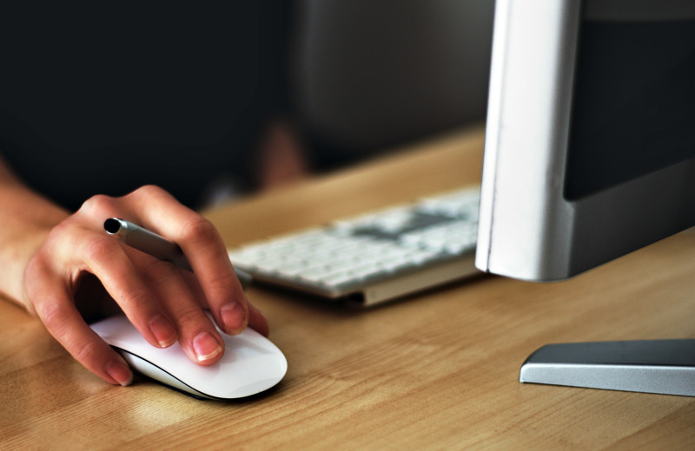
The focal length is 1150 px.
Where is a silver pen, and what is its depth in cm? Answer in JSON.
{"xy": [155, 245], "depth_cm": 60.8}
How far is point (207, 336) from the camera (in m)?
0.585
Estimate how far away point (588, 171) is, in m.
0.532
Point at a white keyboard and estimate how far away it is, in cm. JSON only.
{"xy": [373, 251], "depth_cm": 76.0}
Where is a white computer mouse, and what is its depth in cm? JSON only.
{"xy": [196, 379], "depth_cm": 57.3}
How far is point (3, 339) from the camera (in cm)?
67.4
